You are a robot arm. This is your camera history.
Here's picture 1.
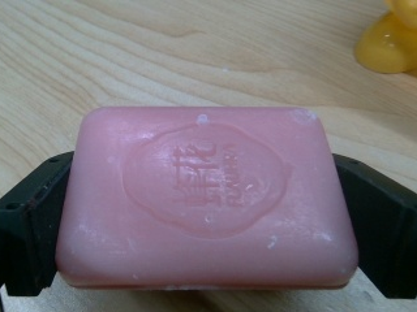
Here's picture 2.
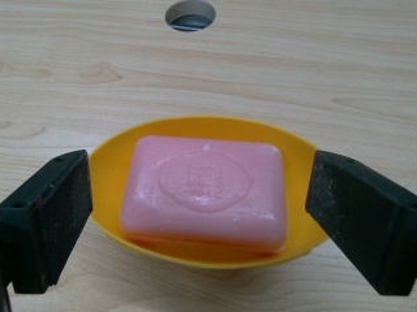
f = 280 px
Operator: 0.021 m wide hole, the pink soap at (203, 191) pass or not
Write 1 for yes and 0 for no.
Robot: 0
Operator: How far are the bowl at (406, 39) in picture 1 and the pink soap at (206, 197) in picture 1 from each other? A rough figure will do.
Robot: The distance is about 0.14 m.
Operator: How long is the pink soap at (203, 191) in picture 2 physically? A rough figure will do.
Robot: 0.07 m, roughly.
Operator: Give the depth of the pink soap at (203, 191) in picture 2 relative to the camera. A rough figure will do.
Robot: Close to 0.13 m.
